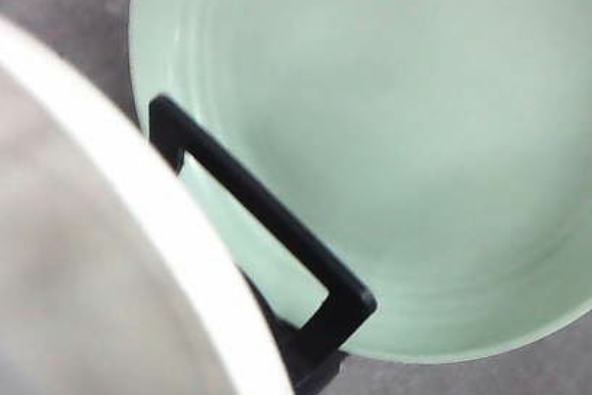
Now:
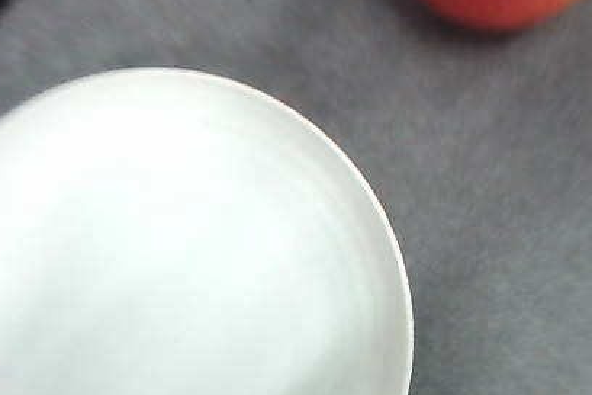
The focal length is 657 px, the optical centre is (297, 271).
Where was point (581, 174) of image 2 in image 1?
out of view
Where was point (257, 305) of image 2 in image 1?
out of view
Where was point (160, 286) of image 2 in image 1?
out of view
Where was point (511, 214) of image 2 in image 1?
out of view
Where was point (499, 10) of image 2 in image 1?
out of view
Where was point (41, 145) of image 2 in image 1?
out of view
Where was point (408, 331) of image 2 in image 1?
out of view
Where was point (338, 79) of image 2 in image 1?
out of view
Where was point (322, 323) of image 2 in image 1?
out of view
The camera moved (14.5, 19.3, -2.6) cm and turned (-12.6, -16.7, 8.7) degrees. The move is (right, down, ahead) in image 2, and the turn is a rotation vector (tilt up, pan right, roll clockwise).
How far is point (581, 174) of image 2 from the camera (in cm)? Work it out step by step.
Same point in image 1: out of view, so can't triangulate
Depth by eye: about 25.0 cm
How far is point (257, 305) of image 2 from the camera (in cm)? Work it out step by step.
Same point in image 1: out of view, so can't triangulate
Depth by eye: about 25.9 cm
